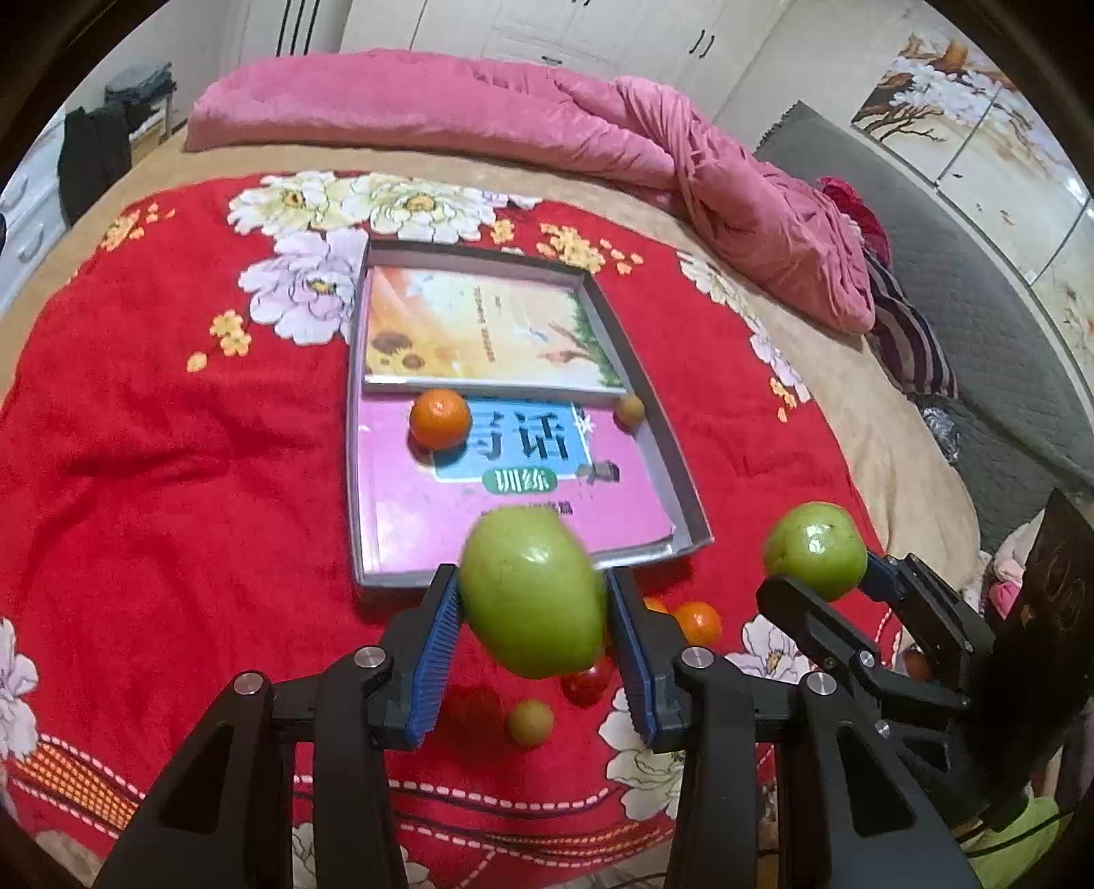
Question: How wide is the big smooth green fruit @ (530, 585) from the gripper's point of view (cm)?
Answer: 3.7 cm

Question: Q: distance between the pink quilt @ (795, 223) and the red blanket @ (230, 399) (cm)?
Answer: 83.9 cm

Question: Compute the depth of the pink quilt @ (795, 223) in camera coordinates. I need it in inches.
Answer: 21.9 in

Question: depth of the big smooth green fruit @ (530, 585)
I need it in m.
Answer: 0.097 m

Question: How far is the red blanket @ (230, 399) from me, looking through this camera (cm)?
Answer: 22.1 cm

